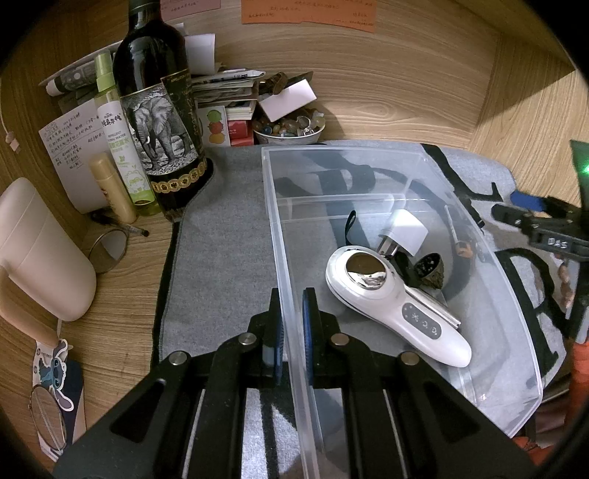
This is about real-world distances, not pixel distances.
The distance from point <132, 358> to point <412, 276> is 0.255 m.
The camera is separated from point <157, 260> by 0.207 m.
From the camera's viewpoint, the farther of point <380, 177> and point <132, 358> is point <380, 177>.
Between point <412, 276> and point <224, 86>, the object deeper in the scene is point <224, 86>.
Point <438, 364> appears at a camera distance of 0.139 m.
